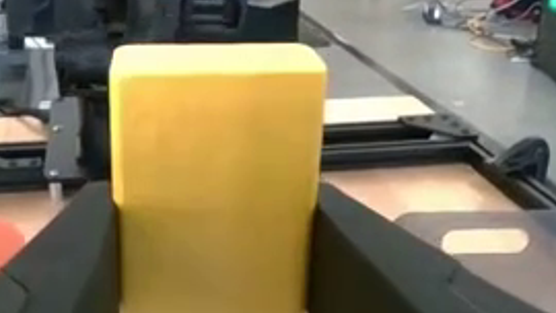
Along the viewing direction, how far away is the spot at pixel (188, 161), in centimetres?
9.3 cm or so.
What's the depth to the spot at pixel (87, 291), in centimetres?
The camera is 6.8 cm from the spot at pixel (87, 291).
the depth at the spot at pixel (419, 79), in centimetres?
The depth is 350.7 cm.
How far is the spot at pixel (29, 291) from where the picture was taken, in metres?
I'd estimate 0.066 m.
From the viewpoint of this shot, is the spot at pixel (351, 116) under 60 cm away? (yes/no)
no
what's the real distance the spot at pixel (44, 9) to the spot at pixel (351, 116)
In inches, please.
The distance is about 19.3 in.
